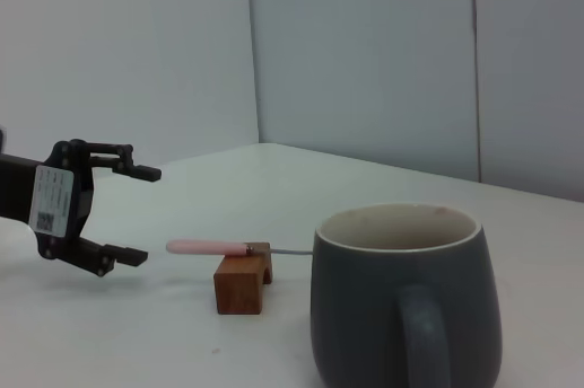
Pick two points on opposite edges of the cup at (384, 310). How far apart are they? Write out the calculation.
Actual span ≈ 8.8 cm
Edge pixels: (311, 310), (498, 310)
Span in pixels = 498 − 311 = 187 px
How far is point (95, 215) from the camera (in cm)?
73.9
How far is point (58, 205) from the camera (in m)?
0.501
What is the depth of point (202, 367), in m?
0.399
